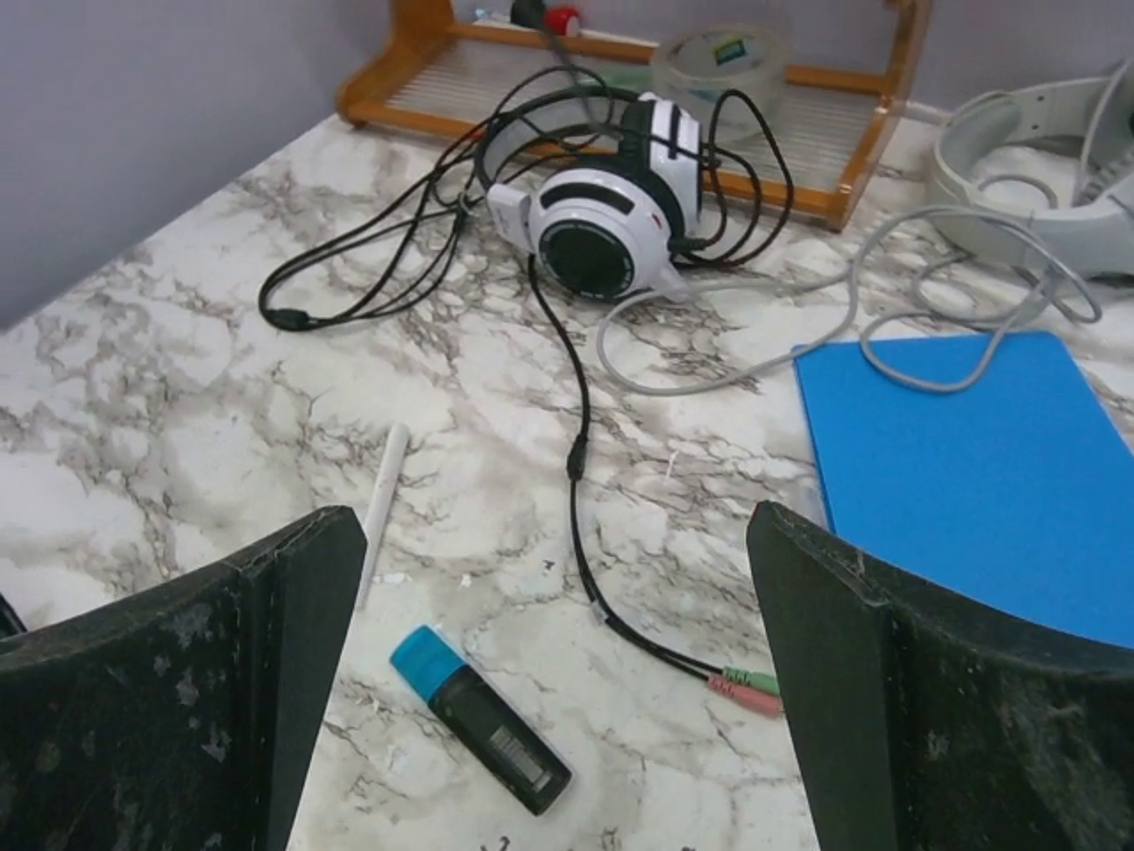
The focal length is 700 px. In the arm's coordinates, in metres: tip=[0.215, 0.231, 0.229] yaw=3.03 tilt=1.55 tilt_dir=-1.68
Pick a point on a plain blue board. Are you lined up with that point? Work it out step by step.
Plain blue board: pixel (989, 488)
Spot straight below the gripper: (623, 767)
Offset right in the picture: about 0.201 m
Offset up in the picture: about 0.122 m
Picture right, in the arm's axes = (cos(yaw), sin(yaw)) = (cos(3.03), sin(3.03)) = (-0.994, 0.111)
Picture up, in the arm's axes = (-sin(yaw), cos(yaw)) = (-0.111, -0.994)
Move = offset right * picture right + offset up * picture up = 0.201 * (-0.994, 0.111) + 0.122 * (-0.111, -0.994) = (-0.213, -0.099) m
Goal = tip + move = (0.215, 0.231) + (-0.213, -0.099) = (0.002, 0.132) m
Distance to move = sqrt((-0.213)^2 + (-0.099)^2) = 0.235 m
Lined up (within 0.02 m)? 0.235 >= 0.02, so no
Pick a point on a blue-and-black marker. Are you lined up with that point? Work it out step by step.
Blue-and-black marker: pixel (466, 704)
Spot straight below the gripper: (623, 767)
Offset right in the picture: about -0.071 m
Offset up in the picture: about 0.026 m
Picture right, in the arm's axes = (cos(yaw), sin(yaw)) = (cos(3.03), sin(3.03)) = (-0.994, 0.111)
Picture up, in the arm's axes = (-sin(yaw), cos(yaw)) = (-0.111, -0.994)
Move = offset right * picture right + offset up * picture up = -0.071 * (-0.994, 0.111) + 0.026 * (-0.111, -0.994) = (0.068, -0.034) m
Goal = tip + move = (0.215, 0.231) + (0.068, -0.034) = (0.283, 0.197) m
Distance to move = sqrt(0.068^2 + (-0.034)^2) = 0.076 m
Lined up (within 0.02 m)? 0.076 >= 0.02, so no
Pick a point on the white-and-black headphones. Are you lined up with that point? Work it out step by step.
White-and-black headphones: pixel (608, 222)
Spot straight below the gripper: (623, 767)
Offset right in the picture: about 0.013 m (measured parallel to the ground, though from here the point appears left of the landing spot)
Offset up in the picture: about 0.286 m
Picture right, in the arm's axes = (cos(yaw), sin(yaw)) = (cos(3.03), sin(3.03)) = (-0.994, 0.111)
Picture up, in the arm's axes = (-sin(yaw), cos(yaw)) = (-0.111, -0.994)
Move = offset right * picture right + offset up * picture up = 0.013 * (-0.994, 0.111) + 0.286 * (-0.111, -0.994) = (-0.045, -0.283) m
Goal = tip + move = (0.215, 0.231) + (-0.045, -0.283) = (0.170, -0.052) m
Distance to move = sqrt((-0.045)^2 + (-0.283)^2) = 0.287 m
Lined up (within 0.02 m)? 0.287 >= 0.02, so no
